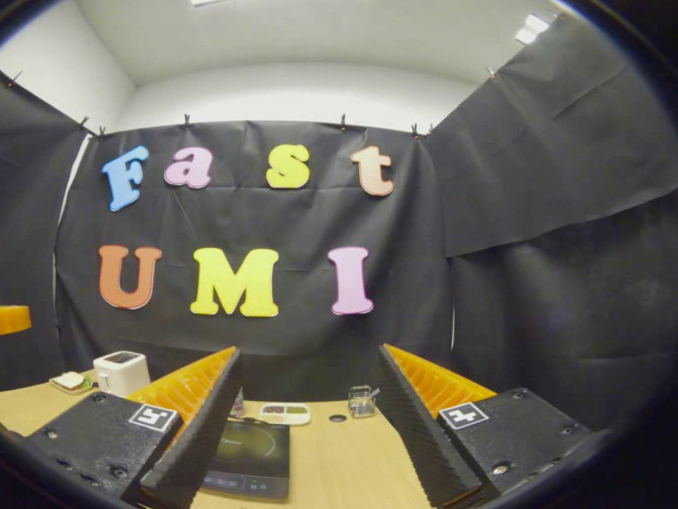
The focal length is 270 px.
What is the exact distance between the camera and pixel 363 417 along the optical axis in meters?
0.675

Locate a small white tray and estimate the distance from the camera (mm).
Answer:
(283,412), 722 mm

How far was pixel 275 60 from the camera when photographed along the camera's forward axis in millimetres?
2136

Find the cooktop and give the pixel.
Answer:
(252, 456)

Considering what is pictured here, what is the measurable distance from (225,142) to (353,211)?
0.799 metres

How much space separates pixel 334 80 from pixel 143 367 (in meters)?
2.876

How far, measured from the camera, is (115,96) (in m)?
1.673

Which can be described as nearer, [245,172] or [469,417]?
[469,417]

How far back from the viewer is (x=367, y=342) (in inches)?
39.91

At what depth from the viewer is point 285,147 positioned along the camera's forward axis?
1.231 meters

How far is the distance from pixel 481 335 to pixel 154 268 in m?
1.367

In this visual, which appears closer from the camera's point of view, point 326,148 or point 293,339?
point 293,339

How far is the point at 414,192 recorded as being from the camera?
1.199 metres

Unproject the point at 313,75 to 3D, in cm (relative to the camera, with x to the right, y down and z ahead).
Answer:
(-18.5, -203.2, 209.0)

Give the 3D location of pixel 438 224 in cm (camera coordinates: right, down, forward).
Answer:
(45.6, -14.8, 114.2)

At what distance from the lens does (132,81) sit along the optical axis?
6.060 feet

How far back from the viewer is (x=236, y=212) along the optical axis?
110.0 centimetres

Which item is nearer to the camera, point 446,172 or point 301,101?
point 446,172

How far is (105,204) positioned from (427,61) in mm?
3370
